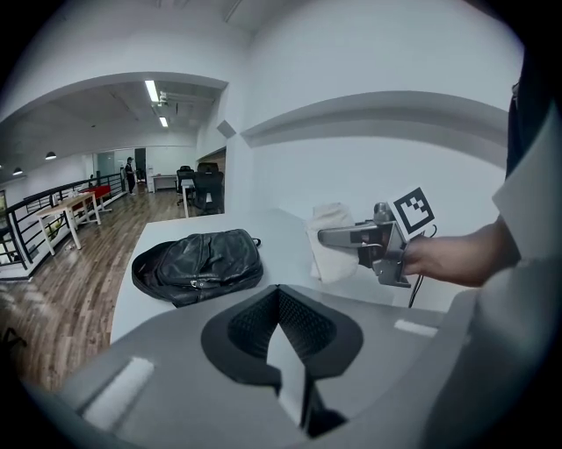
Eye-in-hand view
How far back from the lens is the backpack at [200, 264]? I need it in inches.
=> ~11.6 in.
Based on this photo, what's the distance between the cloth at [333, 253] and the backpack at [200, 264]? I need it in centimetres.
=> ~30.3 cm.
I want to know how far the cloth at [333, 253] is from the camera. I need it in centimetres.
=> ~22.9 cm.
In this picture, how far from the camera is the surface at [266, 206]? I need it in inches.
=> ~52.9 in.
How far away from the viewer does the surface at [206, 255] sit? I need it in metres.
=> ~0.327 m.
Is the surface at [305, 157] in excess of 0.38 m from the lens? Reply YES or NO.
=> YES.
